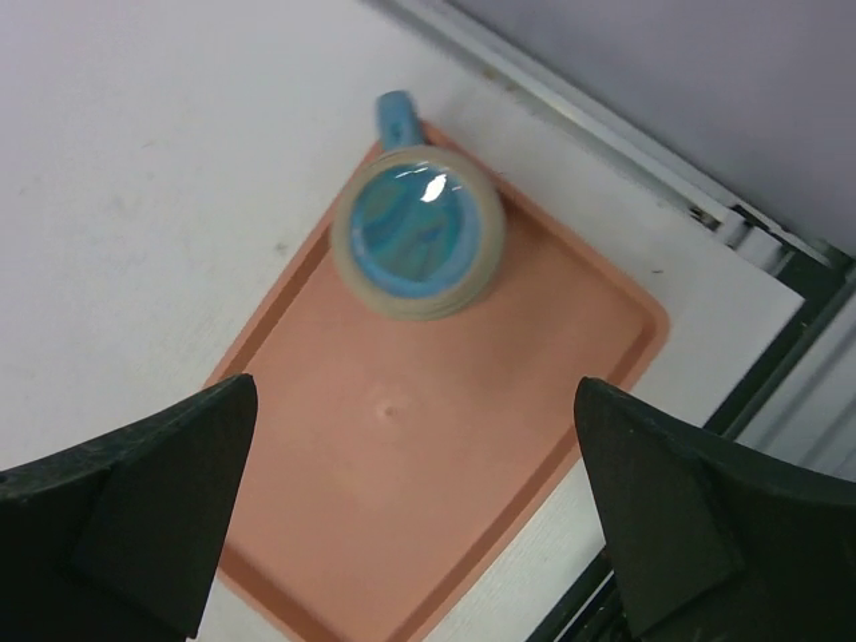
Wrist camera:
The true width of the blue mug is 7.9 centimeters.
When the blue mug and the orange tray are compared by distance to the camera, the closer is the blue mug.
